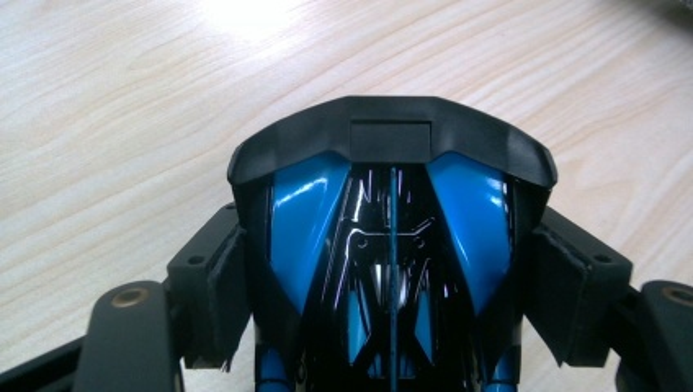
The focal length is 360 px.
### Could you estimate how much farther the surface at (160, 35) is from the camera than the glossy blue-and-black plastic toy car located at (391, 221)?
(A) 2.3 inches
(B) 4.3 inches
B

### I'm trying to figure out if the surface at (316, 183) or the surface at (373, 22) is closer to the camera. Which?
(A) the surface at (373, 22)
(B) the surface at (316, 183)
B

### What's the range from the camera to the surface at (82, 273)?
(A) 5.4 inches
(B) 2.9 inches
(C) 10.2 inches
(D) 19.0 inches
A

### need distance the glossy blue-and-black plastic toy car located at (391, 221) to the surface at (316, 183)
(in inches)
0.7 inches

